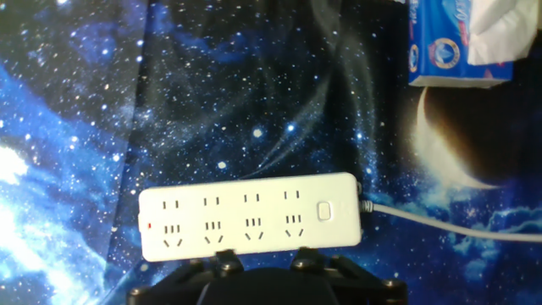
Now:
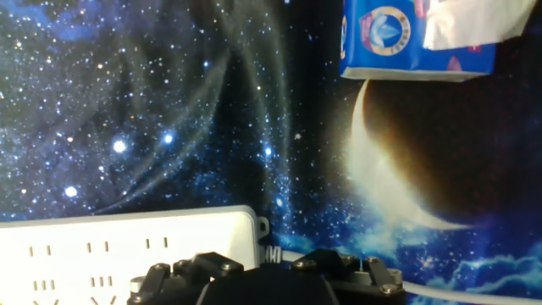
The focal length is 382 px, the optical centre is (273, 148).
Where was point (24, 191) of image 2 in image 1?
[188, 165]
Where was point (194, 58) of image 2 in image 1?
[308, 73]
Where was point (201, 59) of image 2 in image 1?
[313, 74]
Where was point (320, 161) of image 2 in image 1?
[396, 142]
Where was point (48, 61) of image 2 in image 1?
[208, 75]
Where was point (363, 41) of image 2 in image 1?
[430, 59]
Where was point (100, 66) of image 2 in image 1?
[244, 79]
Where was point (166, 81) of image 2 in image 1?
[289, 89]
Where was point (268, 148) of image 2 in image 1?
[359, 134]
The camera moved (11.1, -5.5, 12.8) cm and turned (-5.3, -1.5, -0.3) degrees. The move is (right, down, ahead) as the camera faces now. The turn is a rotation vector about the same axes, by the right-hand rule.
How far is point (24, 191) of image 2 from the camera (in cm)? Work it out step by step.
In image 1: (188, 165)
Lens distortion: small
Without the rotation = (188, 165) rotated by (5.3, 1.5, 0.3) degrees = (198, 129)
Disparity in x = 198 - 24 = 174 px
Pixels from centre = 198 - 273 = -75 px
Depth = (focal length × move right - pixels from centre × move ahead) / disparity = (382 × 11.1 - (-75) × 12.8) / 174 = (4240.2 - (-960)) / 174 = 5200.2 / 174 = 29.9 cm
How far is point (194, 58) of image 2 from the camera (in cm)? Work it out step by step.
In image 1: (308, 73)
Lens distortion: small
Without the rotation = (308, 73) rotated by (5.3, 1.5, 0.3) degrees = (320, 35)
Disparity in x = 320 - 194 = 126 px
Pixels from centre = 320 - 273 = 47 px
Depth = (focal length × move right - pixels from centre × move ahead) / disparity = (382 × 11.1 - 47 × 12.8) / 126 = (4240.2 - 601.6) / 126 = 3638.6 / 126 = 28.9 cm
